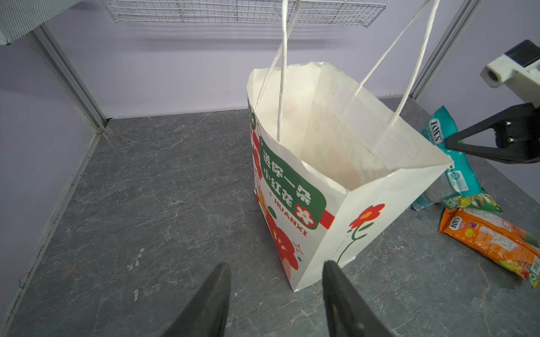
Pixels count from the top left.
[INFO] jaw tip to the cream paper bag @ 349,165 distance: 224 mm
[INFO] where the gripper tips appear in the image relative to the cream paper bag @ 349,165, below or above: below
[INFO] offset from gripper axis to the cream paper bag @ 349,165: 116 mm right, then 37 mm down
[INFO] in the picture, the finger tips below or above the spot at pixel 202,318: above
